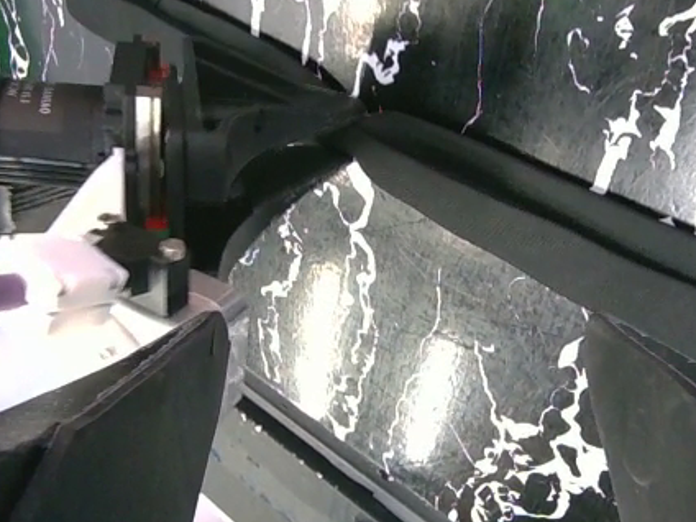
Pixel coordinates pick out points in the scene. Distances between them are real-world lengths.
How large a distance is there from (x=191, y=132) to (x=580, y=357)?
7.14 inches

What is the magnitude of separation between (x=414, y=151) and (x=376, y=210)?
4.5cm

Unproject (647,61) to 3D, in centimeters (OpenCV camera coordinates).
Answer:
(10.2, -6.8, 20.8)

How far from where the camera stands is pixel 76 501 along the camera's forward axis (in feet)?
0.285

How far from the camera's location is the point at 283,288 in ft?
1.267

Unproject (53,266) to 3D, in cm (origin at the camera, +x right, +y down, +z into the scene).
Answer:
(-6.7, 0.1, 15.3)

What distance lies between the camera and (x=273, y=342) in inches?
16.22

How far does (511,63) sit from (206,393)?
173 millimetres

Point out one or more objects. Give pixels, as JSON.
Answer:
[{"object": "tie", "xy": [570, 227]}]

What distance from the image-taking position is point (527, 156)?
0.251 meters

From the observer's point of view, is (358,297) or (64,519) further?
(358,297)

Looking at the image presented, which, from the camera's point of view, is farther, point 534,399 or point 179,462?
point 534,399

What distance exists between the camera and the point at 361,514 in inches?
16.24

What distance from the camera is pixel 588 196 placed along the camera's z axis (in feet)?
0.785

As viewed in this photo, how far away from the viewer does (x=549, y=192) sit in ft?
0.816

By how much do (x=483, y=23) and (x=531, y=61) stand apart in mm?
25

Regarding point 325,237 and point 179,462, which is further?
point 325,237

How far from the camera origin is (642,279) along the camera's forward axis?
0.774 feet
